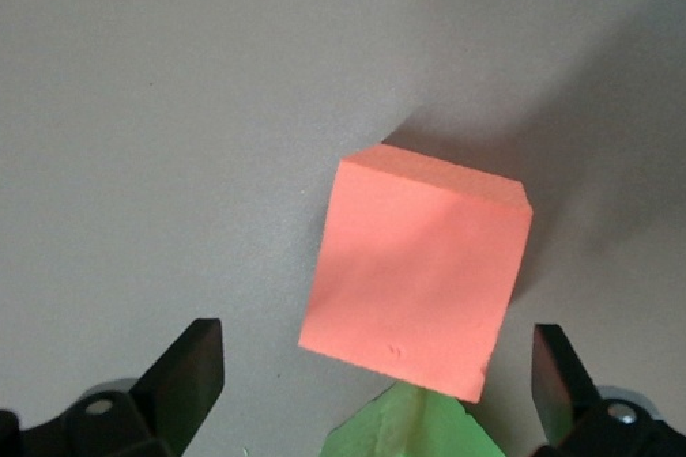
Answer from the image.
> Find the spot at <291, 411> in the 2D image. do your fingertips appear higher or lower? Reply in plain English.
The fingertips are higher in the 2D image.
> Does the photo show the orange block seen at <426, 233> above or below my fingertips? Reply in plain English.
In the photo, the orange block seen at <426, 233> is above the fingertips.
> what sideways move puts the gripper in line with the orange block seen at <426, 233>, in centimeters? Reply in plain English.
The lateral shift required before the jaws line up with the orange block seen at <426, 233> is 1.5 cm to the right.
